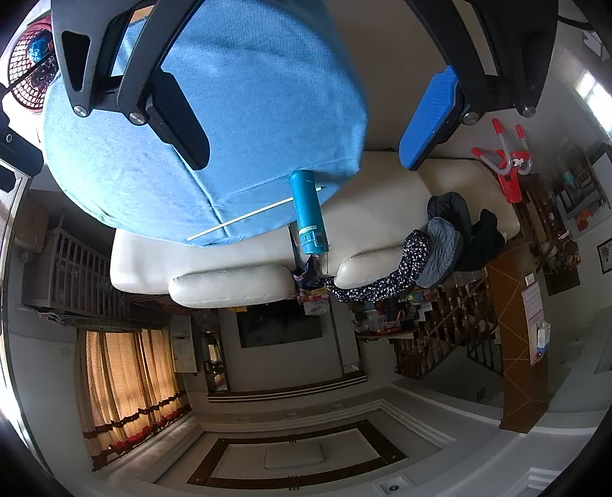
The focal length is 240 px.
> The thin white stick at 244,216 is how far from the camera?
78.9 cm
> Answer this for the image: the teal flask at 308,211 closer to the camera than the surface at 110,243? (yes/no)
yes
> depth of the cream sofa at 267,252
95.7 cm
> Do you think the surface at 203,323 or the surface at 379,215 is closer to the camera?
the surface at 379,215
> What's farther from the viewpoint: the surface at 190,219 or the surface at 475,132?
the surface at 475,132
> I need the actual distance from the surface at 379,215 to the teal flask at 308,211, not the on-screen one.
60.8 cm
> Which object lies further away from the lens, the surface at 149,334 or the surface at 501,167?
the surface at 149,334
